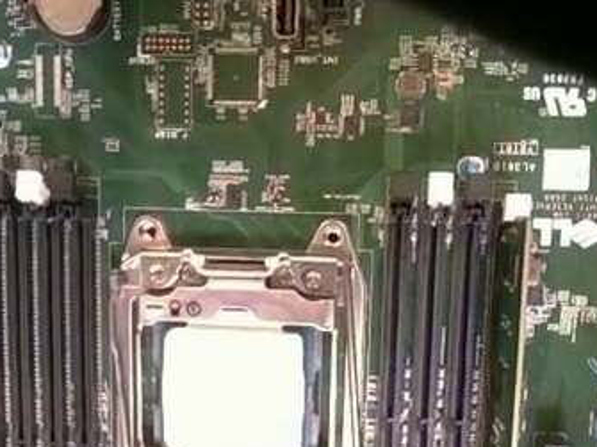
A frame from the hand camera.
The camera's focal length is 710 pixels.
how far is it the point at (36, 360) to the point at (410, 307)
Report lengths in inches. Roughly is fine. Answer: About 5 inches.
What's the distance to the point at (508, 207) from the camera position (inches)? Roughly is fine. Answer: About 7 inches.
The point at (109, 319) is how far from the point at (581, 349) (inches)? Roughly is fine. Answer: About 6 inches.
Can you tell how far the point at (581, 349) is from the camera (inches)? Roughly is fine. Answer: About 8 inches.
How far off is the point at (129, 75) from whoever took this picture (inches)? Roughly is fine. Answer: About 8 inches.
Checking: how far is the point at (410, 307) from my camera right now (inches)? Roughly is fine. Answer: About 8 inches.
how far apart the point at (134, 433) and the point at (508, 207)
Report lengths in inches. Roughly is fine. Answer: About 5 inches.
